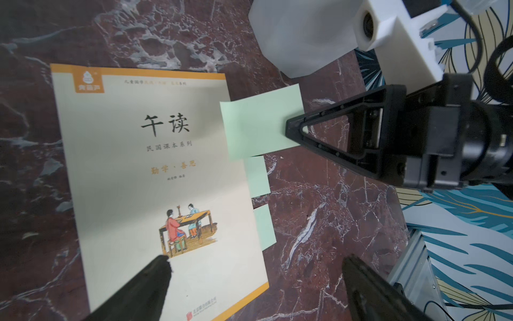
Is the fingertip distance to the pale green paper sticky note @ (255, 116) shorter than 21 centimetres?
Yes
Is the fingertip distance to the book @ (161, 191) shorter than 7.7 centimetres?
No
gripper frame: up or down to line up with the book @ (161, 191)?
Down
